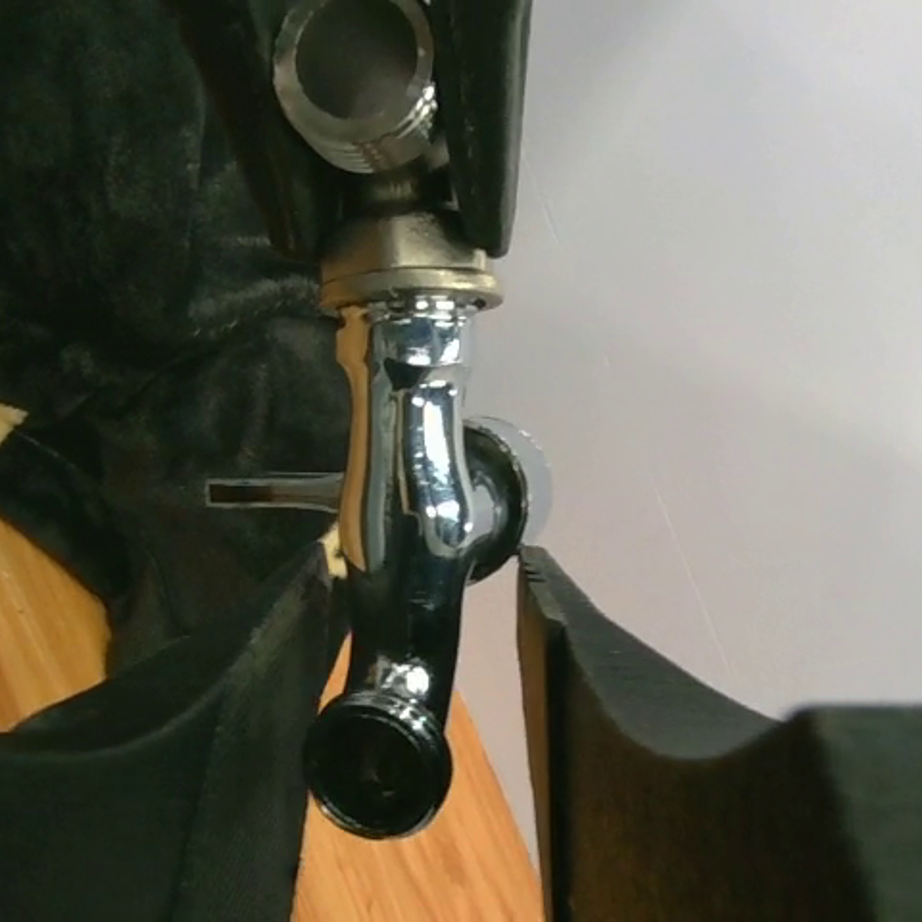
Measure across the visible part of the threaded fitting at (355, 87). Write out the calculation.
Real size ≈ 1.8 cm
Endpoints: (275, 87), (433, 87)
Apparent size = 433 - 275 = 158 px
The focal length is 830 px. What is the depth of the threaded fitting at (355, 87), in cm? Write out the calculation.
Depth = focal length × real size / apparent size = 830 × 1.8 / 158 = 9.5 cm
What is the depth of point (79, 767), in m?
0.048
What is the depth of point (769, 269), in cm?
63.1
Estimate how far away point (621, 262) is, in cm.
65.9
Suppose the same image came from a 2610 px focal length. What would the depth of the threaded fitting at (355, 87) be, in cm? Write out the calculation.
Depth = focal length × real size / apparent size = 2610 × 1.8 / 158 = 29.7 cm
